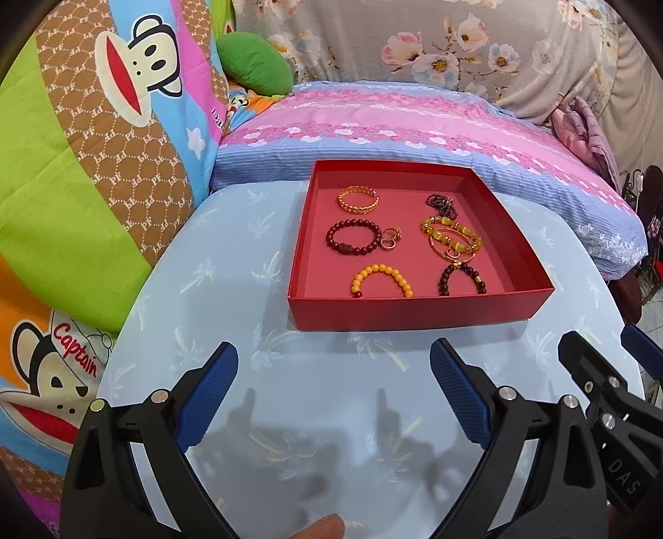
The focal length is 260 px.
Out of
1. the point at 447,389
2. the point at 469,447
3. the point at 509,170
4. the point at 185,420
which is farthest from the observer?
the point at 509,170

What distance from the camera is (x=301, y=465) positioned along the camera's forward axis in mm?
140

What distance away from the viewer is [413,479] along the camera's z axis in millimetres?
128

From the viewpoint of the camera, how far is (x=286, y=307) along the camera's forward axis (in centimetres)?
23.3

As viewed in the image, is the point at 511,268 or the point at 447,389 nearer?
the point at 447,389

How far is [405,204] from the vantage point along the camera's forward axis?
0.339m

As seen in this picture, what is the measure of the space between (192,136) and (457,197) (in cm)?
44.3

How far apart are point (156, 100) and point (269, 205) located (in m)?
0.253

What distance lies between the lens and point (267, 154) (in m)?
0.416

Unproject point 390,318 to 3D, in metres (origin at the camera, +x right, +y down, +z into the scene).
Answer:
(0.047, 0.039, 0.194)

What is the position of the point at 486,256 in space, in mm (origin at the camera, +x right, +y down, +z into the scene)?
(185, -15, 265)

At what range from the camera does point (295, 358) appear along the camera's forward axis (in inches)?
7.85

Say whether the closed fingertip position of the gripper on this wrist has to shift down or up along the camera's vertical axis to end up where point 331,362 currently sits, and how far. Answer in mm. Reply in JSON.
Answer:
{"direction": "down", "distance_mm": 40}

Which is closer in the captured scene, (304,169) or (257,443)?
(257,443)

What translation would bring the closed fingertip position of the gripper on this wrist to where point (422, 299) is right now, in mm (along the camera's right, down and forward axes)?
(65, -13, 44)

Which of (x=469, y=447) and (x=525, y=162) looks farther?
(x=525, y=162)

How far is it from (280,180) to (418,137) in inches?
11.32

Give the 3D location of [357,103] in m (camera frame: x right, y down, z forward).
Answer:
(0.078, -0.495, 0.643)

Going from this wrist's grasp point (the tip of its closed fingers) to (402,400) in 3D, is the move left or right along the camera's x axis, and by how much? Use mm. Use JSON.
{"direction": "right", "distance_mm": 54}

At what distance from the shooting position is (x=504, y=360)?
7.11 inches

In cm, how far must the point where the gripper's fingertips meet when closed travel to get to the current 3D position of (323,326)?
7.7

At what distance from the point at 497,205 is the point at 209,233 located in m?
0.376

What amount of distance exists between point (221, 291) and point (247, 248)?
6.7 cm

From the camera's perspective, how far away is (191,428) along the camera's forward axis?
0.064 metres

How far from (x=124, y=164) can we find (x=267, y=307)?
10.25 inches

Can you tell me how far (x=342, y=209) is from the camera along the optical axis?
333 mm

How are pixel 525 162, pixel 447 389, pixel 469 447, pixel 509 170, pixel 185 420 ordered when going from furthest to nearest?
pixel 525 162 → pixel 509 170 → pixel 469 447 → pixel 447 389 → pixel 185 420
